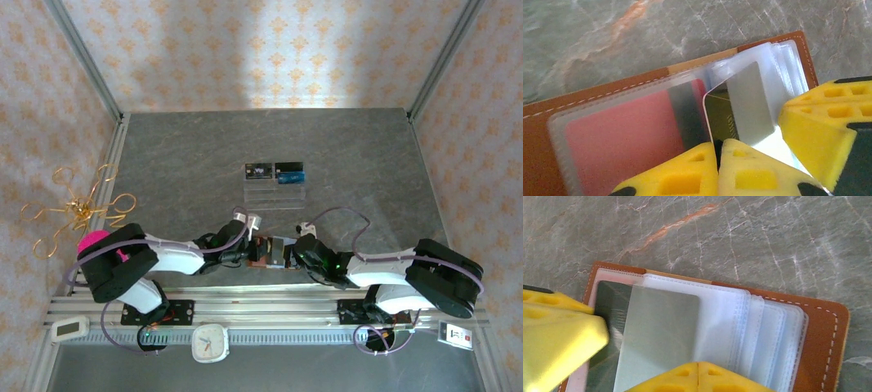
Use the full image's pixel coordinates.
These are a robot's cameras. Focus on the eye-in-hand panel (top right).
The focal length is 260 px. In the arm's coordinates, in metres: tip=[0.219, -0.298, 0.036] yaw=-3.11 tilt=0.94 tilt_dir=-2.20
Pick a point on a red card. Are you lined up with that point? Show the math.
Red card: at (620, 145)
Going straight down, the gripper lands at: (688, 150)
Error right in the image ≈ -0.031 m
Error up in the image ≈ 0.004 m
Image right, in the arm's axes = (cos(yaw), sin(yaw)) = (cos(-3.11), sin(-3.11)) = (-1.000, -0.032)
Image up, in the arm's axes = (-sin(yaw), cos(yaw)) = (0.032, -1.000)
Move = error right × image right + error up × image up = -0.031 × (-1.000, -0.032) + 0.004 × (0.032, -1.000) = (0.031, -0.003) m
Goal = tip + move = (0.219, -0.298) + (0.031, -0.003) = (0.250, -0.301) m
Length of the move = √(0.031² + (-0.003)²) = 0.031 m
Lined up (within 0.02 m)? 0.031 ≥ 0.02, so no
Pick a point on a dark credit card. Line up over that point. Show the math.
Dark credit card: at (728, 117)
Going straight down, the gripper lands at: (688, 150)
Error right in the image ≈ 0.010 m
Error up in the image ≈ 0.014 m
Image right, in the arm's axes = (cos(yaw), sin(yaw)) = (cos(-3.11), sin(-3.11)) = (-1.000, -0.032)
Image up, in the arm's axes = (-sin(yaw), cos(yaw)) = (0.032, -1.000)
Move = error right × image right + error up × image up = 0.010 × (-1.000, -0.032) + 0.014 × (0.032, -1.000) = (-0.010, -0.014) m
Goal = tip + move = (0.219, -0.298) + (-0.010, -0.014) = (0.209, -0.312) m
Length of the move = √((-0.010)² + (-0.014)²) = 0.017 m
Lined up before moving (within 0.02 m)? 0.017 < 0.02, so yes
